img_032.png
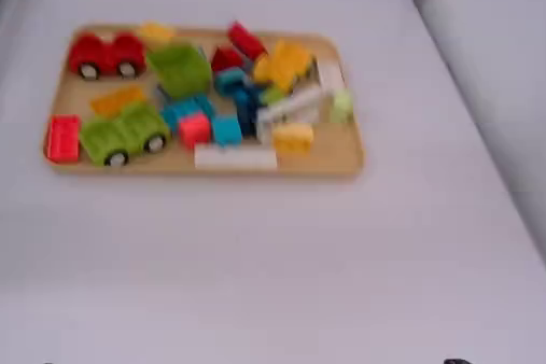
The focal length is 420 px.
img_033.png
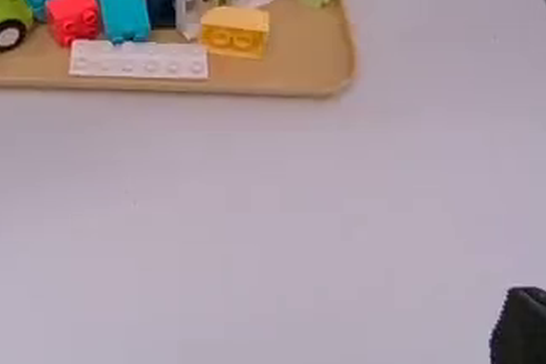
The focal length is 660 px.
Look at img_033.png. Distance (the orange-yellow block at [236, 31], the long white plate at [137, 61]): 7.4 cm
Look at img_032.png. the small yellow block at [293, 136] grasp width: 4.8 cm
